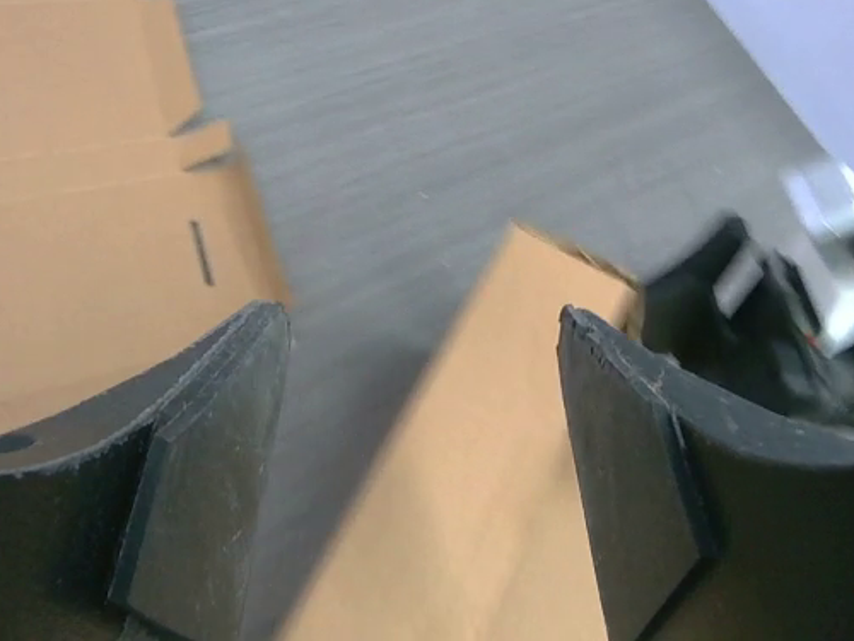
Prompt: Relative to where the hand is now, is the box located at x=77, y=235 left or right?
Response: It's left for the box located at x=77, y=235.

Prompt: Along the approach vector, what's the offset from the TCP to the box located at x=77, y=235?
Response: 0.190 m.

